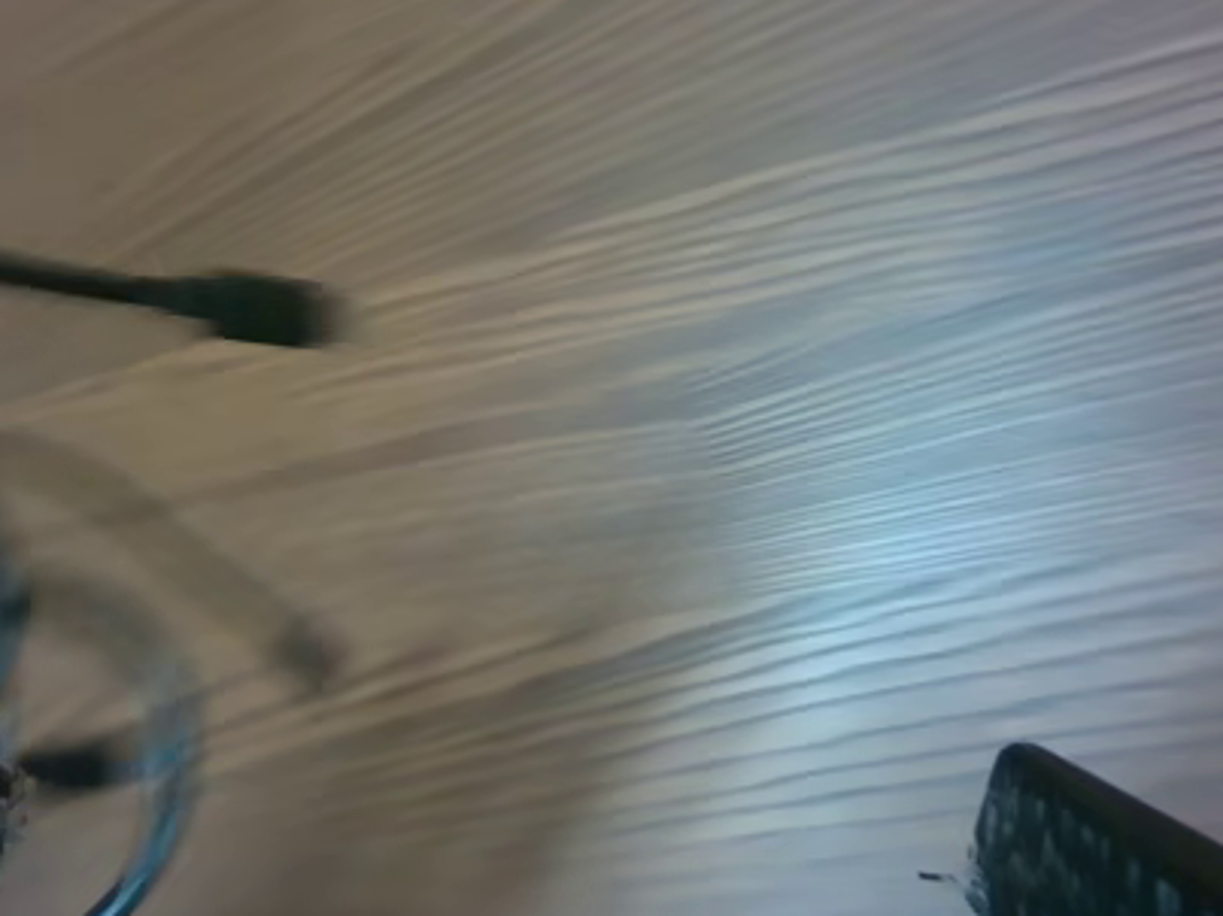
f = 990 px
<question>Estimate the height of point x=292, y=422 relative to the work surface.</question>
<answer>It's 0.0 inches up.</answer>
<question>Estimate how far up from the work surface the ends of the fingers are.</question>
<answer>The drop is 10.7 inches.</answer>
